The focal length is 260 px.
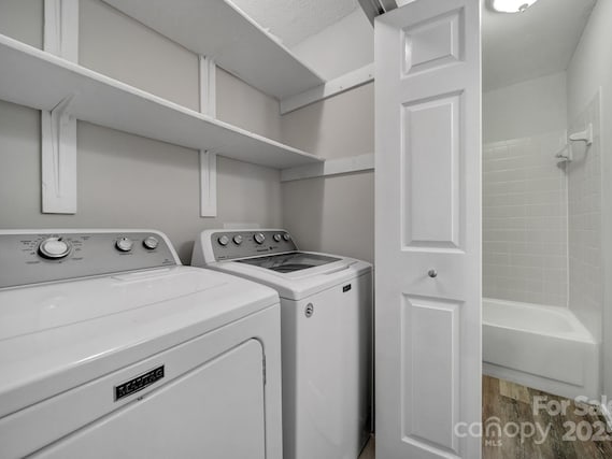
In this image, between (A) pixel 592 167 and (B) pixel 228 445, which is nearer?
(B) pixel 228 445

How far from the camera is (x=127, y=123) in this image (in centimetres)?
115

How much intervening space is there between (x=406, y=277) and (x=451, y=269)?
0.19 metres

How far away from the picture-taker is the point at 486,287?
2853mm

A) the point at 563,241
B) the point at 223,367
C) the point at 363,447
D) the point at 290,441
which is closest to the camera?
the point at 223,367

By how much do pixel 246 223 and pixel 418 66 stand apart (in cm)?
133

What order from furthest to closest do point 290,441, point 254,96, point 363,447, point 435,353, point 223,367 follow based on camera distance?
point 254,96 → point 363,447 → point 435,353 → point 290,441 → point 223,367

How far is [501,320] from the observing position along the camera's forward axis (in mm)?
2473

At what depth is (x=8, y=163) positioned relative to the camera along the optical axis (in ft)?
3.05

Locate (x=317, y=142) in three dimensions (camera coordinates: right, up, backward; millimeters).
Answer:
(84, 638, -1902)

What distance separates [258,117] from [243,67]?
340 mm

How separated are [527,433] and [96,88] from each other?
2.75 meters

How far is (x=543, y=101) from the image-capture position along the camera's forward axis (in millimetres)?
2551

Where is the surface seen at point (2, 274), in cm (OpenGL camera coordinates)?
(-92, -14, -76)

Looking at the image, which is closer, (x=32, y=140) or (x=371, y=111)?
(x=32, y=140)

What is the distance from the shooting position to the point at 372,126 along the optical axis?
1.67 metres

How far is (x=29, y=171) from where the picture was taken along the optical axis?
3.20 ft

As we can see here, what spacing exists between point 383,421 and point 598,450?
4.18 ft

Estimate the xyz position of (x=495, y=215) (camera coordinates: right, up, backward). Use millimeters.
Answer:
(2017, 149, -2817)

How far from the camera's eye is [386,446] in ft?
4.12

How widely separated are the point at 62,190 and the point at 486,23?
2.80 m

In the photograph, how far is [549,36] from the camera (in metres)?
2.03

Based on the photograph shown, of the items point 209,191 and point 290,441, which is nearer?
point 290,441
